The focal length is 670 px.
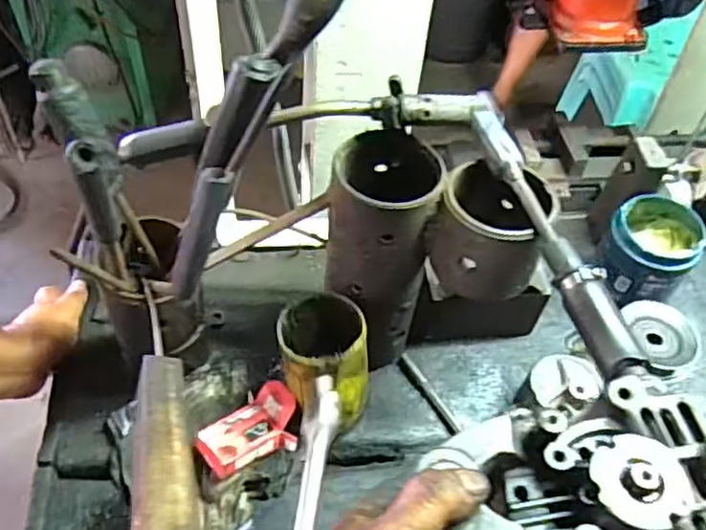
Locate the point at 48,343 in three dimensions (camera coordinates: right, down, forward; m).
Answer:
(-0.279, 0.072, 0.612)

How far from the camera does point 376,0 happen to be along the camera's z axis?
2.351 feet

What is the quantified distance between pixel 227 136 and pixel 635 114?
1458 millimetres

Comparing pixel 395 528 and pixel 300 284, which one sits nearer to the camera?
pixel 395 528

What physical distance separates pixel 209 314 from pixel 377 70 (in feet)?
1.107

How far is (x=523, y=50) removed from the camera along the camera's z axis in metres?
2.063

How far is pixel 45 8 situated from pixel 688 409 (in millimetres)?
1879

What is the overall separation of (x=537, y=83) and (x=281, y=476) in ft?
6.690

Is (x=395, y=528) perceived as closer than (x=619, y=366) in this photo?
Yes

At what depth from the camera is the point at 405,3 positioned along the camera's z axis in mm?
718

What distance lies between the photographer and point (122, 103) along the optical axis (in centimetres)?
202.2

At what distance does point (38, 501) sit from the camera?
0.558 metres

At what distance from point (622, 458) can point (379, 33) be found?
22.09 inches

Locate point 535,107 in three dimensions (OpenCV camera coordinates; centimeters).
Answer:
(63.8, -55.1, 234.1)

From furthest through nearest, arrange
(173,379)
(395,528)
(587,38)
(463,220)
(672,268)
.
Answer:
(587,38)
(672,268)
(463,220)
(173,379)
(395,528)

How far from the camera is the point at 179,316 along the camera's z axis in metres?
0.548

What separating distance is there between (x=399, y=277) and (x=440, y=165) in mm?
100

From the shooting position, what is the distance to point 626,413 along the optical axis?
351 millimetres

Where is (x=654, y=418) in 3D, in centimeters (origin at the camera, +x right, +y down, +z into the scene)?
(15.7, 8.0, 34.8)

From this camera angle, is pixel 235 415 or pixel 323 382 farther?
pixel 235 415

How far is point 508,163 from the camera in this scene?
1.685 feet

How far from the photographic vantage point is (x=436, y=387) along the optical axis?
0.662 meters

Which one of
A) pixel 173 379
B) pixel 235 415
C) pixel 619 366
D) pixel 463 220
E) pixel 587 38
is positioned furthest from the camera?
pixel 587 38
